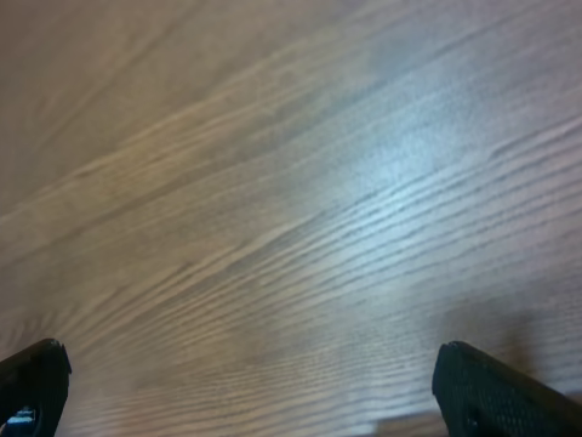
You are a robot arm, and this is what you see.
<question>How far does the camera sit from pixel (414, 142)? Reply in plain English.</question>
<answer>From the viewpoint of this photo, pixel (414, 142) is 33.6 cm away.</answer>
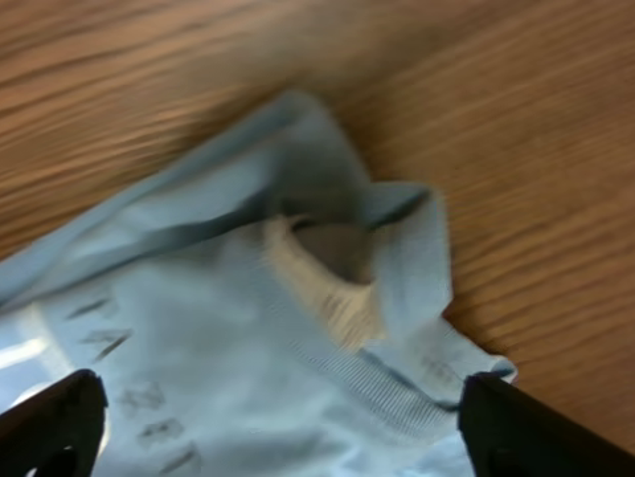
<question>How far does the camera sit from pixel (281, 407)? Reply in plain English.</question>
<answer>From the viewpoint of this photo, pixel (281, 407) is 18.0 cm away.</answer>
